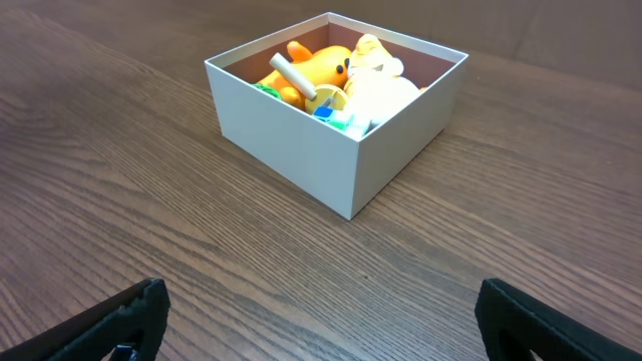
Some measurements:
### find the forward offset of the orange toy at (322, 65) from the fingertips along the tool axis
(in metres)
0.326

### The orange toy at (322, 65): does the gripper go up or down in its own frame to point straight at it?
up

